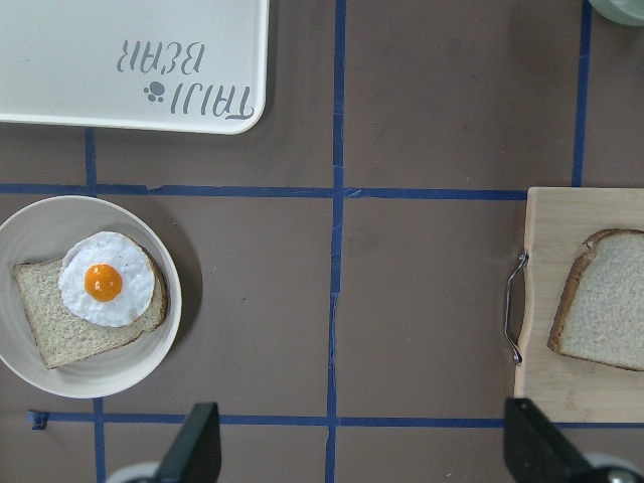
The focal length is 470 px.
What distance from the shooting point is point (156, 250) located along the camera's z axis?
451mm

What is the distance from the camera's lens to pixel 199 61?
17.76 inches

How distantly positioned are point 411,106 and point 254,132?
156 mm

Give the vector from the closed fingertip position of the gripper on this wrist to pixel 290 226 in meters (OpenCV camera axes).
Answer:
(-0.046, -0.072, 0.309)

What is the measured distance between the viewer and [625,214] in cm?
45.5

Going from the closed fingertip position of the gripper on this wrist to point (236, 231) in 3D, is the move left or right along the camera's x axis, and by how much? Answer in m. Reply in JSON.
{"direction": "left", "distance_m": 0.099}

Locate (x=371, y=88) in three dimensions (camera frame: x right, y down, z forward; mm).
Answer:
(46, -149, 455)

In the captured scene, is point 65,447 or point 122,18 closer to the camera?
point 122,18

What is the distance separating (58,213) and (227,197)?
6.33 inches

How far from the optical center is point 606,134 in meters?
0.461

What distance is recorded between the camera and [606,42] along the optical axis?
45.1 centimetres

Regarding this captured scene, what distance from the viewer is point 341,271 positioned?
1.557ft

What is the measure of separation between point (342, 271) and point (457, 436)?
214 millimetres

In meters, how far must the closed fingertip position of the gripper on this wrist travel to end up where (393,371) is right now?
0.340

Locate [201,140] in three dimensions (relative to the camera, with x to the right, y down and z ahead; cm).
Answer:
(-12.0, -9.9, 46.0)

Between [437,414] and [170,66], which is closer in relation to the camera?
[170,66]

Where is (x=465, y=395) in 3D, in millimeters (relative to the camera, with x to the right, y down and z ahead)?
(147, 161, 489)

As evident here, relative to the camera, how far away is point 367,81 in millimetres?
455

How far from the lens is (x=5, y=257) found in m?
0.454

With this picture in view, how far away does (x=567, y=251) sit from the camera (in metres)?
0.458

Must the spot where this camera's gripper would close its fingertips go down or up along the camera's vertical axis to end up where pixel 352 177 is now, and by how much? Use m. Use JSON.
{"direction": "up", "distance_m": 0.121}

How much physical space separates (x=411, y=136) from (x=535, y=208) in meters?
0.140

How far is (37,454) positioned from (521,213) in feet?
1.849

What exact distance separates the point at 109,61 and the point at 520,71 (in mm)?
398
